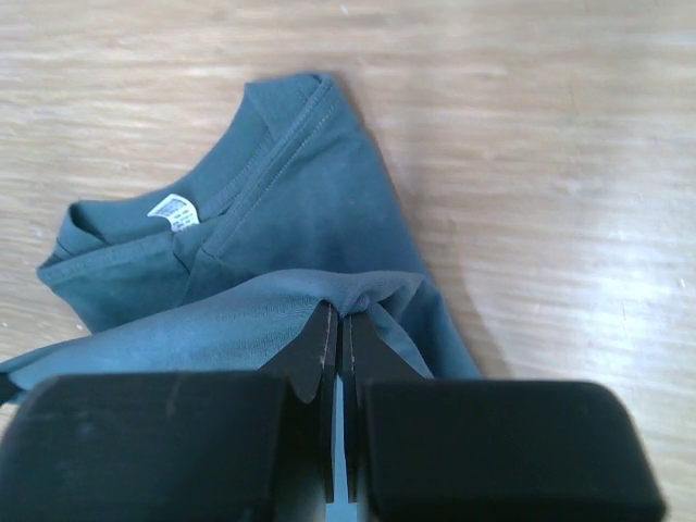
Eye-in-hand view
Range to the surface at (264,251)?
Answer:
About 232 mm.
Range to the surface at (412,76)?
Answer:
About 192 mm.
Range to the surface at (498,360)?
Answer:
About 212 mm.
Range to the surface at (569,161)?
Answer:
About 180 mm.
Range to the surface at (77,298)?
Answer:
About 282 mm.
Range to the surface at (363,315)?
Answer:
About 126 mm.
